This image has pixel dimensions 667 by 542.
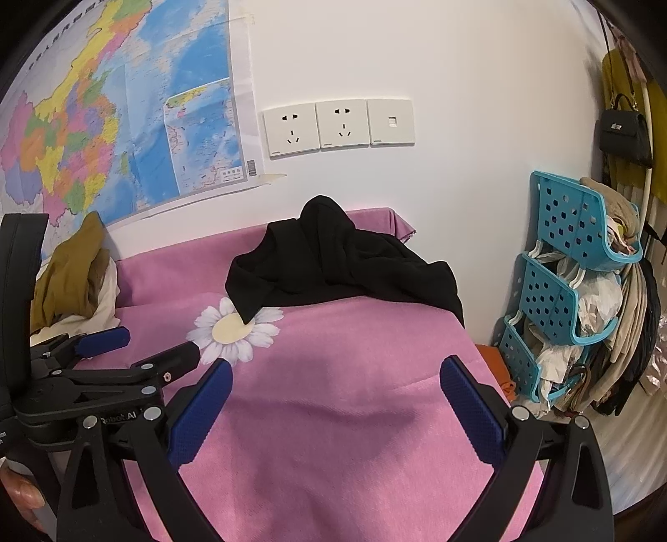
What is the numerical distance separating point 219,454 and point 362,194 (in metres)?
0.432

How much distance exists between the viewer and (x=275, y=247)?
36.8cm

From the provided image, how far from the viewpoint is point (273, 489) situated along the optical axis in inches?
5.83

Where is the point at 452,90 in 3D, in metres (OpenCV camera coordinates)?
(0.216, -0.358, 0.331)

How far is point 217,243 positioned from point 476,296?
62.0 cm

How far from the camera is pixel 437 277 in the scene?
29.7cm

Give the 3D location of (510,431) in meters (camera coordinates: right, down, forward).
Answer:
(0.059, 0.049, 0.061)

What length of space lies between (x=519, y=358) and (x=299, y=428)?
0.687 m

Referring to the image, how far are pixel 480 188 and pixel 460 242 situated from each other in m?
0.128

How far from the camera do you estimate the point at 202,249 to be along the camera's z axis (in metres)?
0.433

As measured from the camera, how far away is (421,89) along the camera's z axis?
33.2 cm

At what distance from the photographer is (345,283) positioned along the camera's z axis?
1.120ft

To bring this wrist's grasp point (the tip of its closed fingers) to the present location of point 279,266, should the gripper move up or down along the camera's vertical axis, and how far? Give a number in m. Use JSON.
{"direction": "up", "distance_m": 0.064}

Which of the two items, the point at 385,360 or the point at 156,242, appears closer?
the point at 385,360

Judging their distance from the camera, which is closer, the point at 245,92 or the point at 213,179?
the point at 245,92

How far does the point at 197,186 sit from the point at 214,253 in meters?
0.131

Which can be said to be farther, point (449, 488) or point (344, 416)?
point (344, 416)

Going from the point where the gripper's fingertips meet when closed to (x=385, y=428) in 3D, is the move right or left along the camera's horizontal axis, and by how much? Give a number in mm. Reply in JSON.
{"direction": "right", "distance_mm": 41}

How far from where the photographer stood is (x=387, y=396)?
214 mm

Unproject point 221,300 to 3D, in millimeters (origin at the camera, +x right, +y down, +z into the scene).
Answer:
(-172, 22, 361)

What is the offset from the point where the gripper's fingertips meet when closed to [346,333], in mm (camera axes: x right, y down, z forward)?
(12, 17, 156)

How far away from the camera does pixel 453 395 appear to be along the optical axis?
99 millimetres

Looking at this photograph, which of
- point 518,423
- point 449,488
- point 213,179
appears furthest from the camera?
point 213,179

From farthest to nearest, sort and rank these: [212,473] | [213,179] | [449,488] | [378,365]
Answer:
[213,179] → [378,365] → [212,473] → [449,488]

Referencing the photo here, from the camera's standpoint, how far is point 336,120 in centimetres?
35.8

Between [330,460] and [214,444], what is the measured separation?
10.4 centimetres

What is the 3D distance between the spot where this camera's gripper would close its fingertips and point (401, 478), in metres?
0.120
